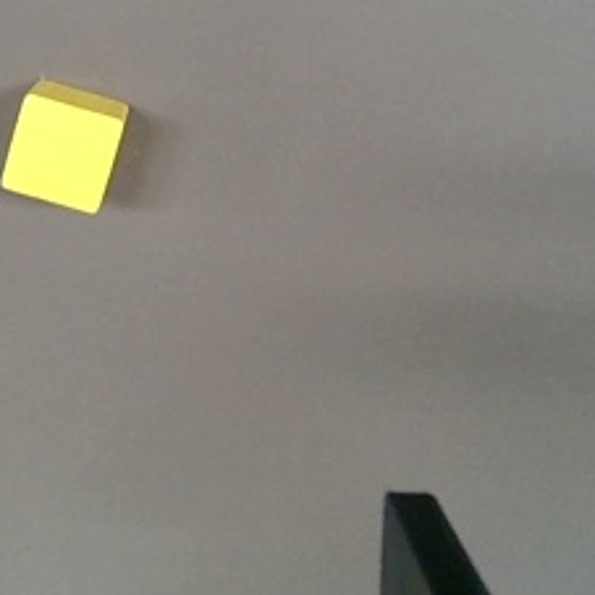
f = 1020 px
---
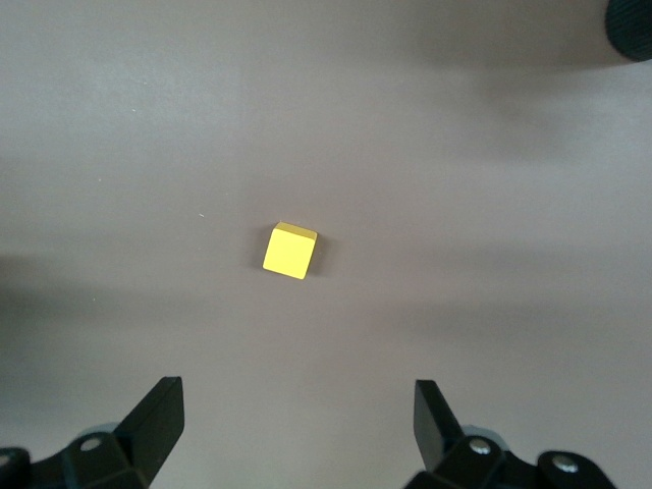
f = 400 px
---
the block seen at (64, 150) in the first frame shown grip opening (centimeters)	5.3
